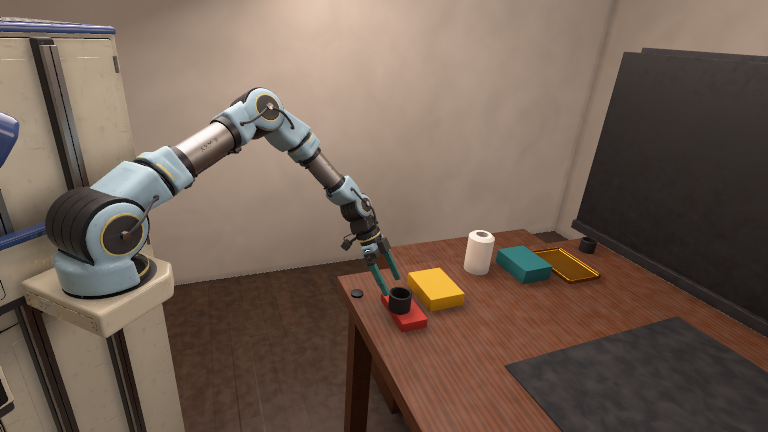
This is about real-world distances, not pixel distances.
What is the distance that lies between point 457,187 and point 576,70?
3.963 ft

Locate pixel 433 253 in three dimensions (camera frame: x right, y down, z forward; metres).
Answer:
(0.203, 0.154, 1.703)

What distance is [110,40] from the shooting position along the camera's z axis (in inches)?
32.48

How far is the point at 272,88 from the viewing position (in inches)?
89.21

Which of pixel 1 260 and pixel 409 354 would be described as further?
pixel 409 354

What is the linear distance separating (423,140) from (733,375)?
2.014 meters

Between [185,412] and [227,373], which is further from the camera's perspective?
[227,373]

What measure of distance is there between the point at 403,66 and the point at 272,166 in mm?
987

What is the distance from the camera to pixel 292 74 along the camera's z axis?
227.6cm

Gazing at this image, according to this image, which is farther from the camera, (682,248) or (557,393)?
(682,248)

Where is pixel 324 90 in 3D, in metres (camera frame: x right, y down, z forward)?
(-0.341, -0.719, 2.377)

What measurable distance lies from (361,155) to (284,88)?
0.619m

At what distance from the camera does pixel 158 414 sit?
116.3 centimetres

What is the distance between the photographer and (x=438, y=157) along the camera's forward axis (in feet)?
9.376

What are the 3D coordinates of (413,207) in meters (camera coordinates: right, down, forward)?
(0.210, -0.060, 2.947)

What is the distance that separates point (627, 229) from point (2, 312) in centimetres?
190.4

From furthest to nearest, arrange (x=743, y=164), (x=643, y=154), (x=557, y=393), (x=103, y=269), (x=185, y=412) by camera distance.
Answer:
1. (x=185, y=412)
2. (x=643, y=154)
3. (x=743, y=164)
4. (x=557, y=393)
5. (x=103, y=269)

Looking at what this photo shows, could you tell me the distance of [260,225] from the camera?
8.401ft

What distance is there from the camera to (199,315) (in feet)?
7.441

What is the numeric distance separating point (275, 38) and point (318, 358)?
65.09 inches

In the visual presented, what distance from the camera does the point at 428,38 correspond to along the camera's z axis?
97.97 inches

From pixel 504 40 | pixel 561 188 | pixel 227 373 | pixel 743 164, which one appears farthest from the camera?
pixel 561 188

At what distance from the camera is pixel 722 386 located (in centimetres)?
105.6
